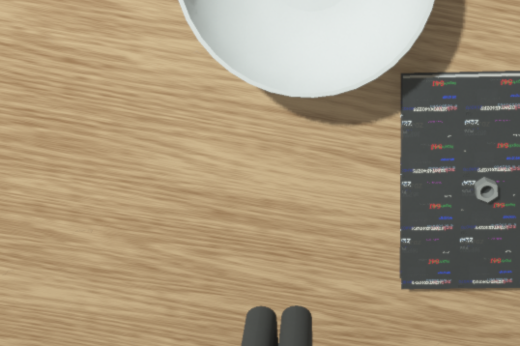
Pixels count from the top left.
Fingertips to the nut @ 485,195, what's the distance? Answer in meters. Return JSON.
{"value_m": 0.378}
Would you need to slide right to line up with the book @ 467,149? Return JSON.
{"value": true}
In the approach direction, what's the distance between the fingertips and the book @ 467,149? Answer in meters. Return JSON.
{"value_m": 0.319}
Whether the surface at 258,127 is to the gripper's right. Return JSON.
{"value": false}
if the hand moves 0.2 meters straight ahead, does it still fall short of the surface at 258,127
Return JSON.
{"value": true}
